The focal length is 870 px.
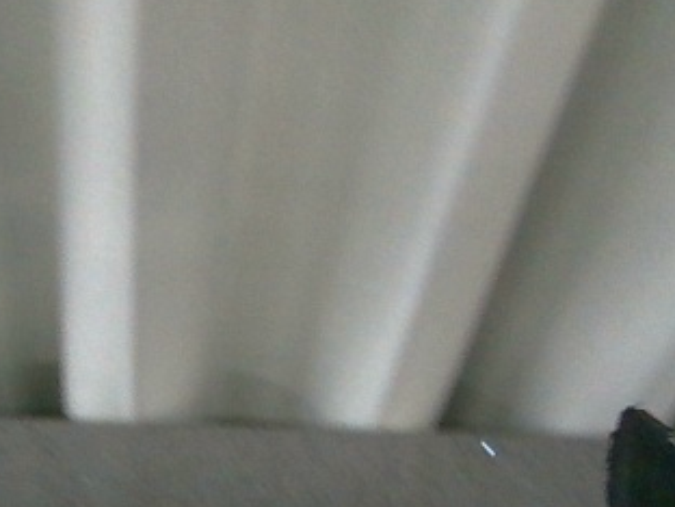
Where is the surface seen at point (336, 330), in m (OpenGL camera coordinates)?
(-0.002, -0.045, -0.516)

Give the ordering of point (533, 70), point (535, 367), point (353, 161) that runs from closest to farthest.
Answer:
1. point (533, 70)
2. point (353, 161)
3. point (535, 367)

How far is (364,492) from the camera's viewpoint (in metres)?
0.53

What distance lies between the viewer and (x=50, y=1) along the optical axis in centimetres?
35.8

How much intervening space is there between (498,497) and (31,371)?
0.987 ft

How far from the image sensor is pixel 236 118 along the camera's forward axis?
40.9 cm

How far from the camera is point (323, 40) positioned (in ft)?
1.30

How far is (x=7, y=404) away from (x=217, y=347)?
15.2 cm

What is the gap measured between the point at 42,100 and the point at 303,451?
0.900ft

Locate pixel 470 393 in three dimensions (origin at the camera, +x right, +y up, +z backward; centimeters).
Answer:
(8.5, -9.1, -58.2)

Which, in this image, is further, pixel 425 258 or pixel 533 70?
pixel 425 258

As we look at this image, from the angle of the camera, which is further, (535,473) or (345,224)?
(535,473)

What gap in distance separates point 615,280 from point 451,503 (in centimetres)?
16.3

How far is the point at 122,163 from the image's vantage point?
0.39 metres

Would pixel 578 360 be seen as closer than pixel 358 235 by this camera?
No

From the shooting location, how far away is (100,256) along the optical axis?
0.43 metres

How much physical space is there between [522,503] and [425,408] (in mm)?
81

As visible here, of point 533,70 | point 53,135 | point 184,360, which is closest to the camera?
point 533,70

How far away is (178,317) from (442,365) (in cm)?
15.7

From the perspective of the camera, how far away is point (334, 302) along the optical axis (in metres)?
0.50

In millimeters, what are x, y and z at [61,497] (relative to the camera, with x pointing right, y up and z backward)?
(-159, -141, -481)

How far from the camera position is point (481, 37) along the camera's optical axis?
36.7 centimetres

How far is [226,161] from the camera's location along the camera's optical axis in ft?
1.39
